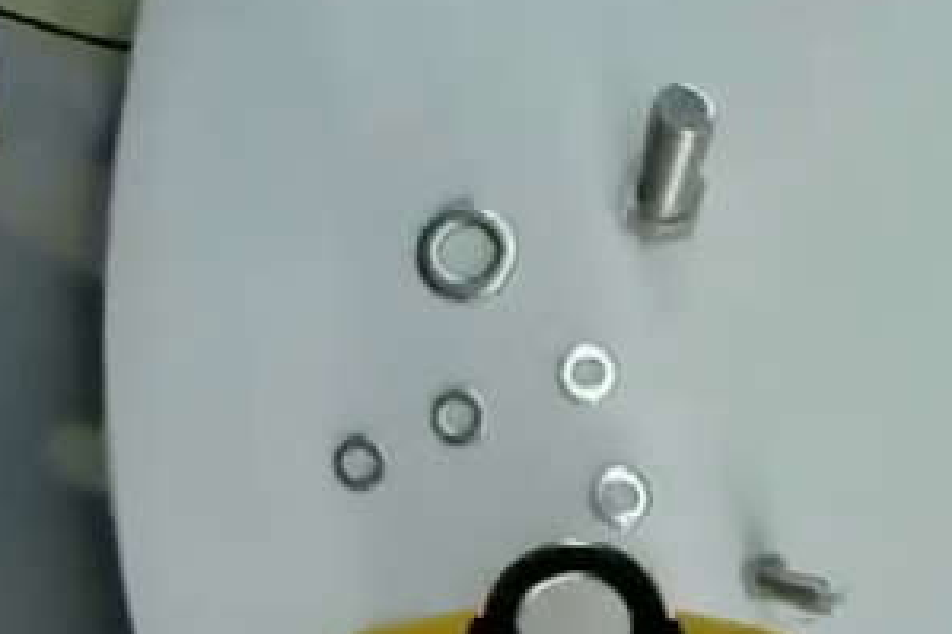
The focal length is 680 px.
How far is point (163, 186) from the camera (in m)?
0.259
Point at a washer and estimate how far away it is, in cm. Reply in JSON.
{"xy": [466, 218], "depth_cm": 24.7}
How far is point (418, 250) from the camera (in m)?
0.245
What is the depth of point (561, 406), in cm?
23.0
